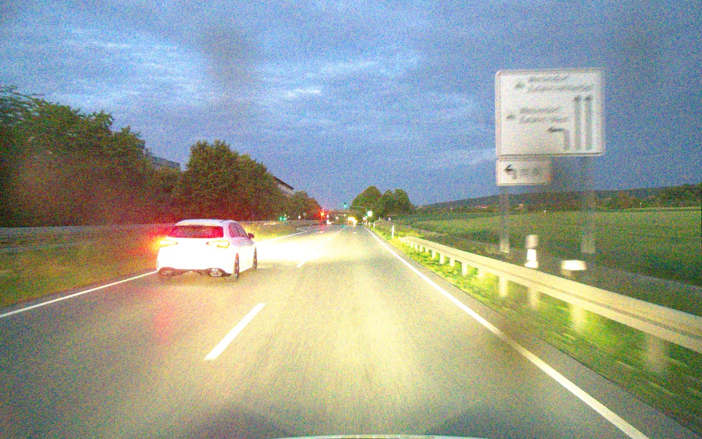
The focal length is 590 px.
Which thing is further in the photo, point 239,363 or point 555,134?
point 555,134

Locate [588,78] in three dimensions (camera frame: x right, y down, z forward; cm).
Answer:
(559, -316, 1425)

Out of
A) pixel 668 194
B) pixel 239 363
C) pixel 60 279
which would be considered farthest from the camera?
pixel 668 194

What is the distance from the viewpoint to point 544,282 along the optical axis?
9448 mm

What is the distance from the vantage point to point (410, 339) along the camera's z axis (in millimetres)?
7512

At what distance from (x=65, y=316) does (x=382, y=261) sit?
13696 mm

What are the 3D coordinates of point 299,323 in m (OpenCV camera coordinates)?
(-0.83, 1.50, 8.64)

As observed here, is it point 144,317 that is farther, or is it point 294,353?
point 144,317

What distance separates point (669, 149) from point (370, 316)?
8.81m

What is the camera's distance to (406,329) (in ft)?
26.7

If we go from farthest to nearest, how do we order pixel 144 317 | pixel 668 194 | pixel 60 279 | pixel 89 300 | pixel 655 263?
1. pixel 655 263
2. pixel 668 194
3. pixel 60 279
4. pixel 89 300
5. pixel 144 317

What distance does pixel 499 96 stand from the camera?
14.4 meters

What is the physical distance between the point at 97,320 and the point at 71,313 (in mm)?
890

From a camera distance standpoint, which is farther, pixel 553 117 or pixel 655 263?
pixel 655 263

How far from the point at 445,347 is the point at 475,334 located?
2.99 feet

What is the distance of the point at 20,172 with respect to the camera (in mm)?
35863

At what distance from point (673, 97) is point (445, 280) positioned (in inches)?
262

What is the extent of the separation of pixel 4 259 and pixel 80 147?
1375 inches

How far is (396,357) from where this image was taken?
21.2 ft

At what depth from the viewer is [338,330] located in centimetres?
803

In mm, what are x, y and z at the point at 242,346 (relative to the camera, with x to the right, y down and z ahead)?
(-1355, 1481, 7021)

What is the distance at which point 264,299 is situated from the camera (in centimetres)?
1100

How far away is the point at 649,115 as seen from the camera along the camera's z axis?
13751 mm
